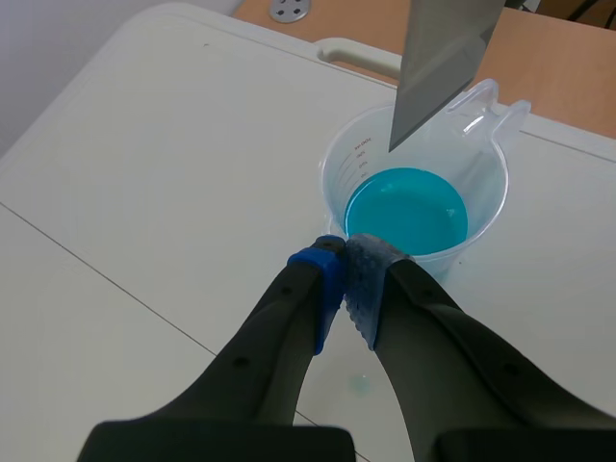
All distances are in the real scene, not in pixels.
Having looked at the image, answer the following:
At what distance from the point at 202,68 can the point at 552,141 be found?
1.041 feet

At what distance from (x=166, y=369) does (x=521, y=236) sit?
0.264 meters

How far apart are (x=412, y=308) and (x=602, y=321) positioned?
0.725ft

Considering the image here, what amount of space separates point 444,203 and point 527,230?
6.3 cm

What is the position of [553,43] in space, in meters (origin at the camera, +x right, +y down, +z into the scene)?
(0.380, -0.306, 0.587)

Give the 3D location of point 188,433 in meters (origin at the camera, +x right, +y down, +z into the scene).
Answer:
(-0.014, 0.022, 0.041)

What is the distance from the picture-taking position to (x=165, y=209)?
0.318 m

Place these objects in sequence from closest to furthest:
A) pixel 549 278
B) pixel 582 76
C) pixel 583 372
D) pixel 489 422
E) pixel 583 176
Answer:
pixel 489 422 → pixel 583 372 → pixel 549 278 → pixel 583 176 → pixel 582 76

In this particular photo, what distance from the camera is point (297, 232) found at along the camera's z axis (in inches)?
11.36

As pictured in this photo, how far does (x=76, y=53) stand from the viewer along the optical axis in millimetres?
517

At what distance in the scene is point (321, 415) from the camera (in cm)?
23.7

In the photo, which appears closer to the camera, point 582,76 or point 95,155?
point 95,155

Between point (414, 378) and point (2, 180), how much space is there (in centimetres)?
43.5

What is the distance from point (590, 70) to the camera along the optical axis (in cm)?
55.6

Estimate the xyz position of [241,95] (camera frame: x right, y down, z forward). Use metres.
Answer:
(-0.065, -0.133, 0.350)

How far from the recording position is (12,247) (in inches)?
12.96

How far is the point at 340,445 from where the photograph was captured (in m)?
0.042

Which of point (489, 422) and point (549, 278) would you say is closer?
point (489, 422)

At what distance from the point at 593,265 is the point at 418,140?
14.0 centimetres

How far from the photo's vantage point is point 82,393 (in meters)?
0.270

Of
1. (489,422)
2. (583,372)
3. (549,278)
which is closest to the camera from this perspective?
(489,422)

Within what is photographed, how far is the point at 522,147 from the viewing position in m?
0.283

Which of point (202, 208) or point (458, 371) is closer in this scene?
point (458, 371)
